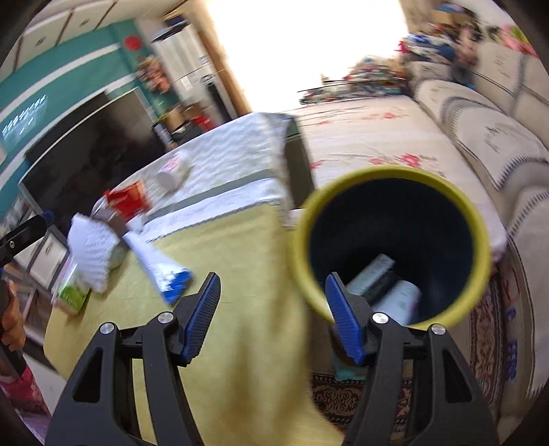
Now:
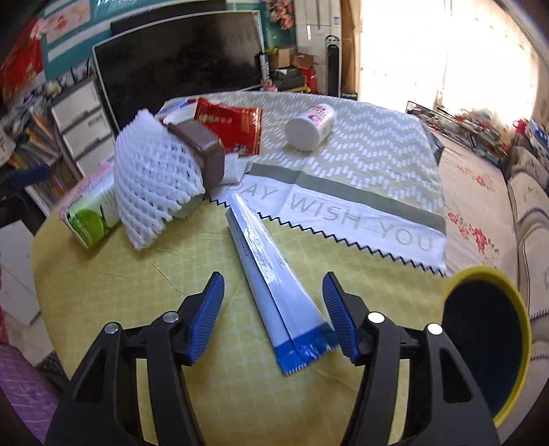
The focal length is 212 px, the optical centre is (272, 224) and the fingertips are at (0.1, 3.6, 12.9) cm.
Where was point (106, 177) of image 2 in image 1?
[72, 264]
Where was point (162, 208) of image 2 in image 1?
[103, 260]
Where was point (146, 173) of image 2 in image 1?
[89, 247]
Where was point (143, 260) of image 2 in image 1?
[107, 298]
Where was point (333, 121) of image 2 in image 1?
[186, 159]
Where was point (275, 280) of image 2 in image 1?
[154, 266]
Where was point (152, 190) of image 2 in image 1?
[94, 253]
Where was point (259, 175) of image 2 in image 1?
[151, 219]
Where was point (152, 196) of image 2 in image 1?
[95, 256]
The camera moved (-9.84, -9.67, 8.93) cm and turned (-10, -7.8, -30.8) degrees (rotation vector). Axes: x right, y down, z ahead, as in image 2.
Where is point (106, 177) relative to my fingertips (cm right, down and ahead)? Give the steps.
In image 1: (72, 264)
Lens distortion: too large to triangulate
Estimated depth ≈ 18.1 cm
Right of the camera ≈ -18.8 cm
Down from the camera ≈ -5.4 cm
Offset = (right, down, depth) - fingertips = (-18.8, -5.4, 18.1) - (0.1, 3.6, 12.9) = (-18.9, -9.0, 5.2) cm
Between the fingers? no
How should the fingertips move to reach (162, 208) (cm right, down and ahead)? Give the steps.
In image 1: (103, 260)
Lens distortion: too large to triangulate
Estimated depth ≈ 15.6 cm
Right of the camera ≈ -9.0 cm
Down from the camera ≈ -1.3 cm
Offset = (right, down, depth) - fingertips = (-9.0, -1.3, 15.6) - (0.1, 3.6, 12.9) = (-9.1, -4.9, 2.7) cm
Between the fingers? no
